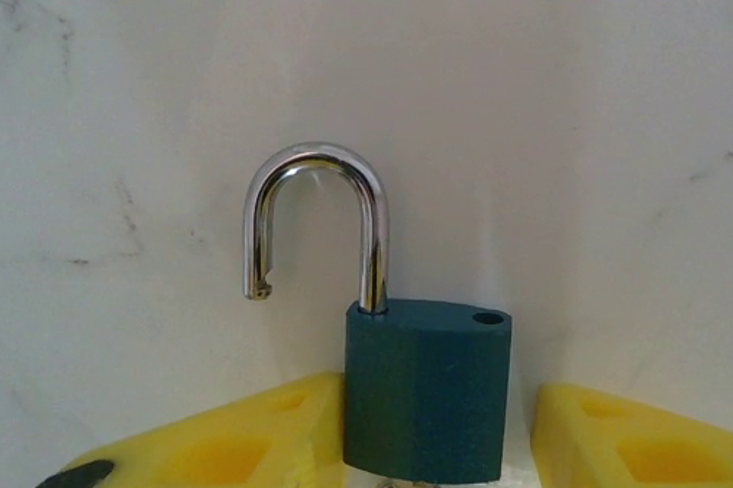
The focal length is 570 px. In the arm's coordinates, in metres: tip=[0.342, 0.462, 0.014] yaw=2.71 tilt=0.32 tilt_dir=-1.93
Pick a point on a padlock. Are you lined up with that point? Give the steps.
Padlock: at (428, 361)
Going straight down, the gripper lands at: (445, 404)
Error right in the picture ~ -0.002 m
Error up in the picture ~ 0.011 m
Picture right, in the arm's axes = (cos(yaw), sin(yaw)) = (cos(2.71), sin(2.71)) = (-0.908, 0.418)
Picture up, in the arm's axes = (-sin(yaw), cos(yaw)) = (-0.418, -0.908)
Move = error right * picture right + error up * picture up = -0.002 * (-0.908, 0.418) + 0.011 * (-0.418, -0.908) = (-0.003, -0.011) m
Goal = tip + move = (0.342, 0.462) + (-0.003, -0.011) = (0.339, 0.451) m
Distance to move = sqrt((-0.003)**2 + (-0.011)**2) = 0.011 m
Lined up (within 0.02 m)? 0.011 < 0.02, so yes
